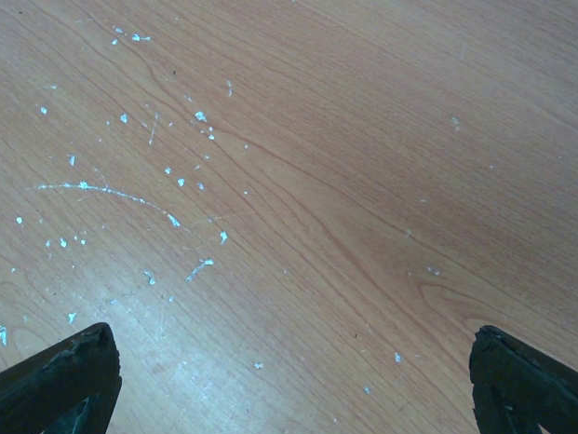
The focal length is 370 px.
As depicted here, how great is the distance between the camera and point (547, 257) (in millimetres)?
179

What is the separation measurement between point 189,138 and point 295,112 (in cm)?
7.0

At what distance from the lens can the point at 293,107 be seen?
21.9cm

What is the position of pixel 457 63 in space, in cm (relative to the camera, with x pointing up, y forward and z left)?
(8.6, 20.2, -9.5)

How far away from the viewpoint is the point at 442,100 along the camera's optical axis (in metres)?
0.20

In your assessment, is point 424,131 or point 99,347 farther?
point 424,131

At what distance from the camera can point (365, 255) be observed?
0.20m

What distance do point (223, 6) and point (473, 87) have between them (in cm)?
16.6

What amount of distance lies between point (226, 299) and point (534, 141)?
0.19 metres

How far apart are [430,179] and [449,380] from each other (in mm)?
103

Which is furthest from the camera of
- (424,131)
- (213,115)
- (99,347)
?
(213,115)

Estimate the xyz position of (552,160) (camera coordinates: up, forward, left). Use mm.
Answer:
(29, 185, -135)

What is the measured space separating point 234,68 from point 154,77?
0.187 feet

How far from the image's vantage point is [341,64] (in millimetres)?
217

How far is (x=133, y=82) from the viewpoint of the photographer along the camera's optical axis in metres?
0.25

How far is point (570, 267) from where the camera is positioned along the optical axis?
0.18 m

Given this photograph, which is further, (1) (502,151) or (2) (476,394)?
(1) (502,151)

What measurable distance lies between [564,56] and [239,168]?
18.7cm

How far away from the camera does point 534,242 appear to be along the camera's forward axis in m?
0.18

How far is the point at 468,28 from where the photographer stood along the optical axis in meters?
0.20

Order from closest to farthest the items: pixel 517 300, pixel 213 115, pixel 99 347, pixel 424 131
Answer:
pixel 99 347 < pixel 517 300 < pixel 424 131 < pixel 213 115

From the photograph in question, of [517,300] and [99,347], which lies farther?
[517,300]

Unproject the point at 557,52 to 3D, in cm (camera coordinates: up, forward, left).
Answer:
(8.8, 19.2, -14.4)
